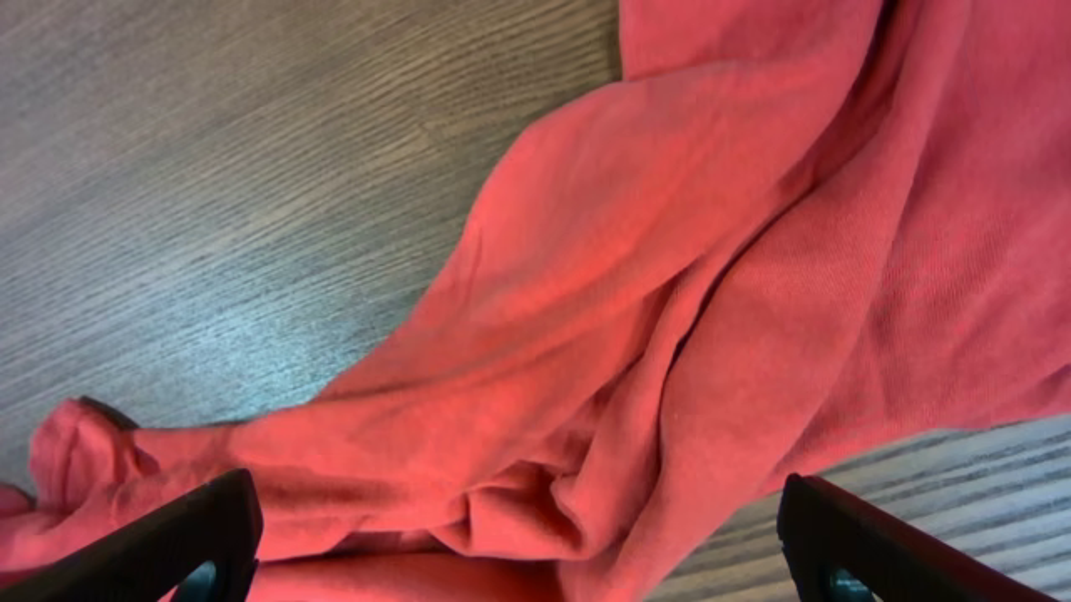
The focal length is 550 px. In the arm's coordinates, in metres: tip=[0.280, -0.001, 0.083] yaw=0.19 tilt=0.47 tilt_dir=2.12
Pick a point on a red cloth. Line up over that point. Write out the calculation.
Red cloth: pixel (748, 291)
Where the gripper would land: (576, 411)
Gap right in the image: about 0.051 m
Gap up in the image: about 0.038 m
Image right, in the arm's axes = (cos(yaw), sin(yaw)) = (cos(0.19), sin(0.19)) = (0.982, 0.189)
Image up, in the arm's axes = (-sin(yaw), cos(yaw)) = (-0.189, 0.982)
Move = gap right * image right + gap up * image up = 0.051 * (0.982, 0.189) + 0.038 * (-0.189, 0.982) = (0.043, 0.047) m
New position = tip + move = (0.280, -0.001) + (0.043, 0.047) = (0.323, 0.046) m
Distance to move = sqrt(0.043^2 + 0.047^2) = 0.064 m
Lined up already (within 0.02 m)? 0.064 >= 0.02, so no
